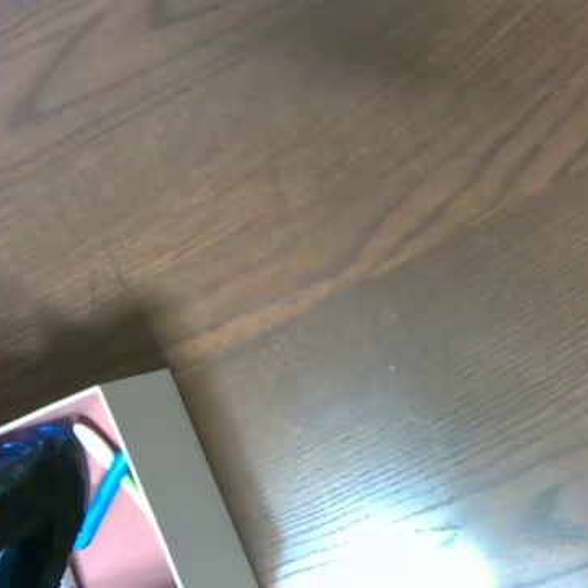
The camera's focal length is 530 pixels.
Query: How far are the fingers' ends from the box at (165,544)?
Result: approximately 10.2 in
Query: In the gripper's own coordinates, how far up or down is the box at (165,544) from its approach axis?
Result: down by 7.4 in
